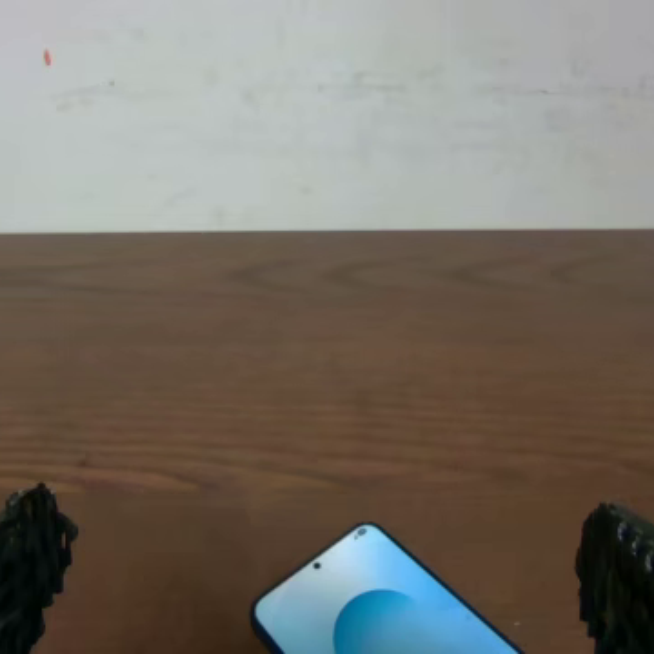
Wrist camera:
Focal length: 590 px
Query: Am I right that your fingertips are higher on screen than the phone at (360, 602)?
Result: Yes.
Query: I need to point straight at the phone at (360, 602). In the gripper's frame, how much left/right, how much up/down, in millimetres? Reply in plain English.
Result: The alignment correction needed for the phone at (360, 602) in gripper coordinates is 17 mm right and 144 mm down.
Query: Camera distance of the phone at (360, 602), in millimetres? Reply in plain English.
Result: In this image, the depth of the phone at (360, 602) is roughly 252 mm.
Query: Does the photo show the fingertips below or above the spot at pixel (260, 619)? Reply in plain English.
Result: In the photo, the fingertips are above the spot at pixel (260, 619).
